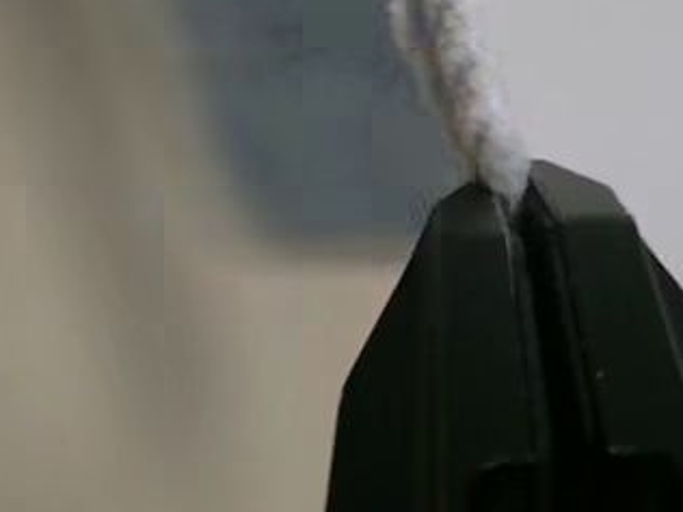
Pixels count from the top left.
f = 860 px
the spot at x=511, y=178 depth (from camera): 0.08 meters
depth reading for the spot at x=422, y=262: 0.07 meters
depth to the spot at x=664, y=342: 0.07 meters
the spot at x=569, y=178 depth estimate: 0.09 meters
